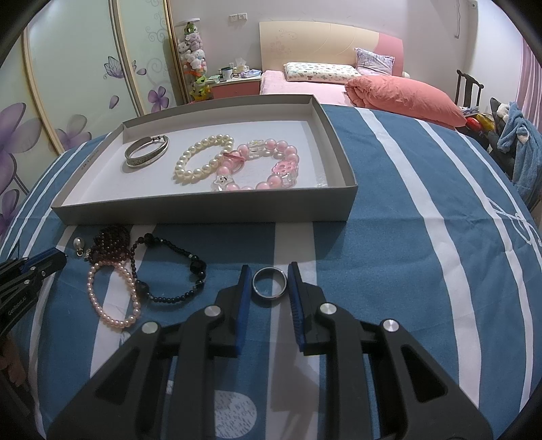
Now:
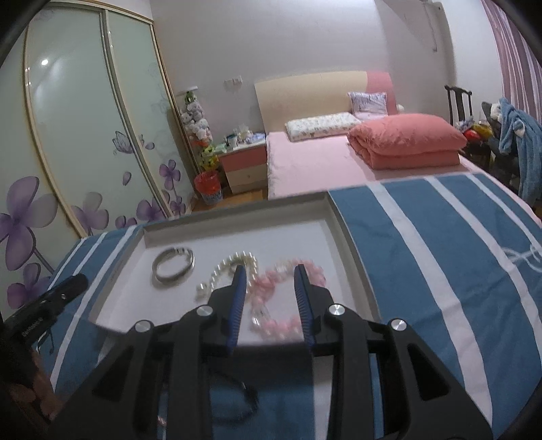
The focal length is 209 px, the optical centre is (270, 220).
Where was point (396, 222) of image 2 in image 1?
[379, 137]
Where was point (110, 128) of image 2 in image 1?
[103, 52]
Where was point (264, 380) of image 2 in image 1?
[216, 252]
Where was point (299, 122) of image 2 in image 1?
[298, 64]
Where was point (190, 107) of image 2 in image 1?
[189, 37]
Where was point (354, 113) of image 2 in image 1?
[357, 68]
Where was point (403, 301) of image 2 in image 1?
[382, 197]
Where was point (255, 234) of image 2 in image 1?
[234, 125]
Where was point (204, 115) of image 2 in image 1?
[201, 46]
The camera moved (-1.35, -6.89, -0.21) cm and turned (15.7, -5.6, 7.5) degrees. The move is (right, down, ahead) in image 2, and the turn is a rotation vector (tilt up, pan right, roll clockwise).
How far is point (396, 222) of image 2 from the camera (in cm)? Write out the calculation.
In image 1: (379, 137)
Lens distortion: too large to triangulate
Depth ≈ 25.0 cm
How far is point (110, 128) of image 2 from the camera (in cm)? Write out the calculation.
In image 1: (103, 52)
Lens distortion: too large to triangulate
Depth ≈ 99.8 cm
